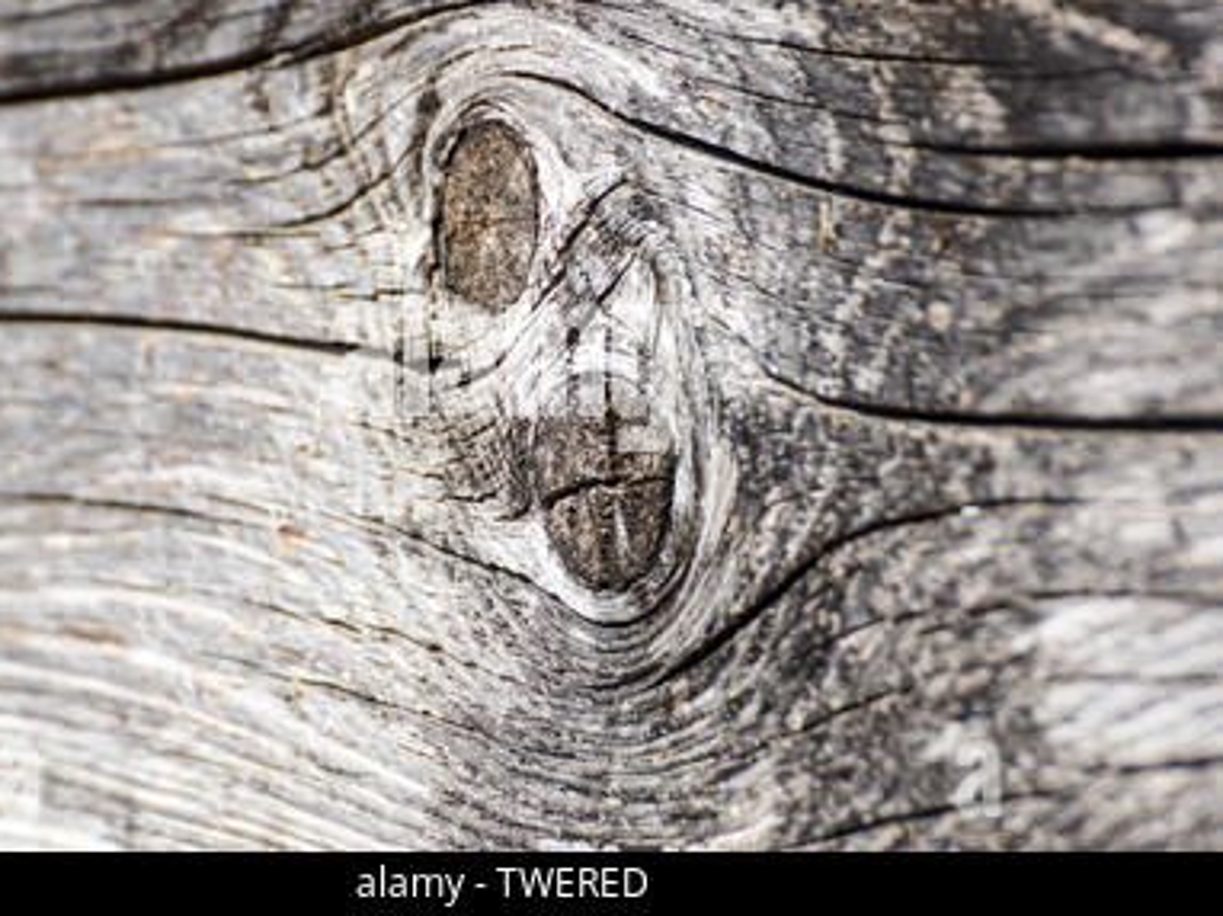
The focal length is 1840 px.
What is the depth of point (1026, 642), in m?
0.192
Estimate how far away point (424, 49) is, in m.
0.216
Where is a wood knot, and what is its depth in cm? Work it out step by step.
Pixel: (488, 216)
Edge pixels: (488, 309), (491, 120)
Apparent size = √((491 - 488)² + (309 - 120)²) = 189 px
Real size ≈ 2.2 cm
Distance = focal length · real size / apparent size = 1840 · 2.2 / 189 = 21.4 cm
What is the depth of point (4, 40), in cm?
22.1
